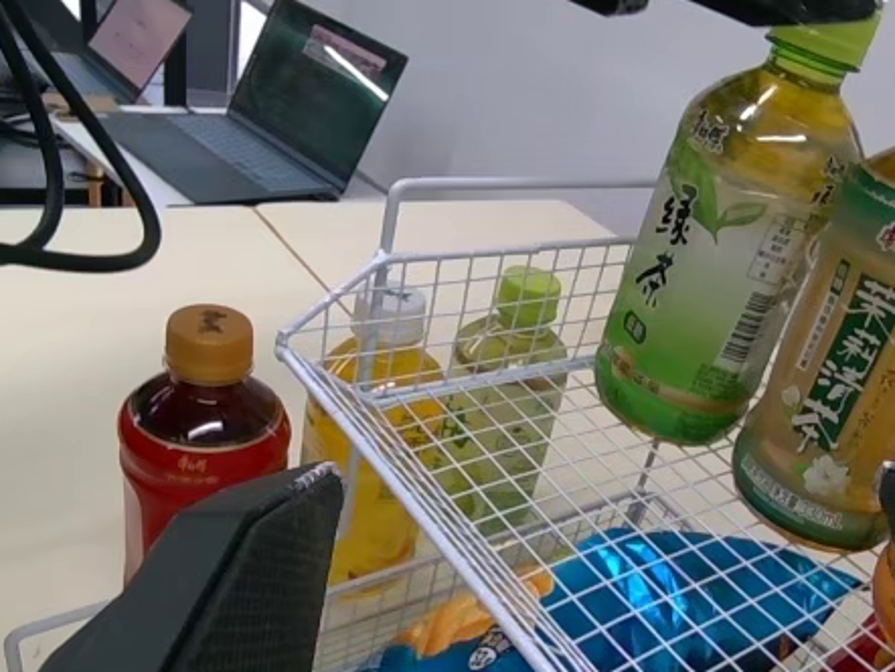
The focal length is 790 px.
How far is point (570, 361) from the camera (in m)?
0.368
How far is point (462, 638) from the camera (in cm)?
26.7
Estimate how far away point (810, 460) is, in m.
0.247
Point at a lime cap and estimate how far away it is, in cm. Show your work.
Pixel: (525, 300)
Edges: (495, 296), (559, 296)
Size in the image = 559 - 495 = 64 px
Actual size ~ 3.1 cm
Depth = focal length * actual size / size in the image = 790 * 3.1 / 64 = 38.3 cm
